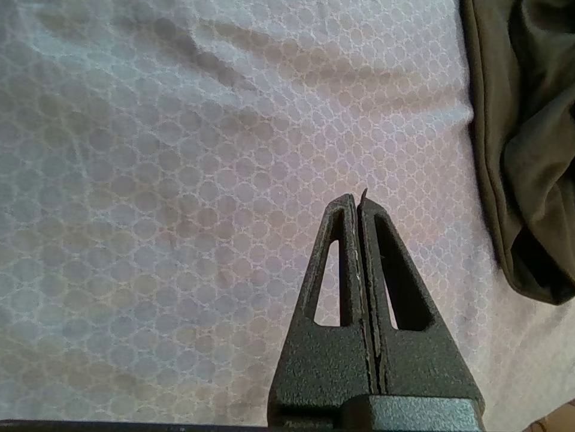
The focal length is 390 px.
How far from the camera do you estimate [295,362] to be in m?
0.074

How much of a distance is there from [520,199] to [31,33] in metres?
0.237

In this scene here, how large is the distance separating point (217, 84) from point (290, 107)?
30 mm

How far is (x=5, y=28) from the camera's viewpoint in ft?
0.385

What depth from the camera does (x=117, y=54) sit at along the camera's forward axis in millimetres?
129

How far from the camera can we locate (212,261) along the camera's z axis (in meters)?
0.147

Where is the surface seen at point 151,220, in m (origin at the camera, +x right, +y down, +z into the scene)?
(-0.046, 0.002, 0.137)

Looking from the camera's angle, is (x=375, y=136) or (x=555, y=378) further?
(x=555, y=378)

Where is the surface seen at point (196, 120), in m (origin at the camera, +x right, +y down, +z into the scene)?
(-0.032, -0.033, 0.140)

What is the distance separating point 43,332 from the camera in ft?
0.417

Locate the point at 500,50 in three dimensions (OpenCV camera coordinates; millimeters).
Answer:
(124, -96, 216)

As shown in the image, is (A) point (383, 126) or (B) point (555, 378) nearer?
(A) point (383, 126)

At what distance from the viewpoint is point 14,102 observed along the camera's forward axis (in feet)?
0.393

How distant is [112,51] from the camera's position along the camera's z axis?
0.420 ft

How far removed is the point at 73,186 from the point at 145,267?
0.111 feet

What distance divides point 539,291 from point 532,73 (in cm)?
13.5

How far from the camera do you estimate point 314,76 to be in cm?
16.2

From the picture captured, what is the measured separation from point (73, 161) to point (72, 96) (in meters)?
0.020

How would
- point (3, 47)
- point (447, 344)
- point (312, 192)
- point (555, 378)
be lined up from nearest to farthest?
point (447, 344), point (3, 47), point (312, 192), point (555, 378)

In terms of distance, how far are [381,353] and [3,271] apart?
11.3 cm

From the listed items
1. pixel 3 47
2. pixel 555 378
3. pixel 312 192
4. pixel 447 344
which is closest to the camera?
pixel 447 344

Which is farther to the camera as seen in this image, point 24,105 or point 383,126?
point 383,126

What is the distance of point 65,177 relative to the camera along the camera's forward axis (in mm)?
126
